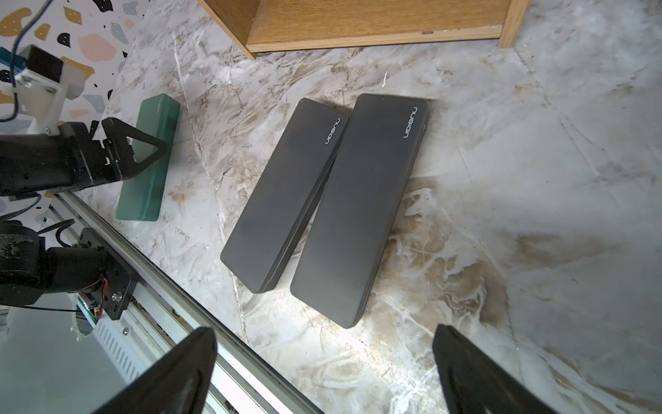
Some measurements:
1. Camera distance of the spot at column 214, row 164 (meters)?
0.336m or so.
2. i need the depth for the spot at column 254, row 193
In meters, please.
The camera is 0.260m from the spot at column 254, row 193.
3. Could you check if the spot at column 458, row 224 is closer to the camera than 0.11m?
nope
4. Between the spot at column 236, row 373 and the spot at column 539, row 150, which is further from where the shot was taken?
The spot at column 236, row 373 is the farther one.
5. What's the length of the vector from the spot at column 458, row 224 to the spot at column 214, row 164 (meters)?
Best guess: 0.316m.
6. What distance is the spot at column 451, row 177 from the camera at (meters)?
0.205m from the camera.
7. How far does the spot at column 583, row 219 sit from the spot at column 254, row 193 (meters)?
Around 0.281m.
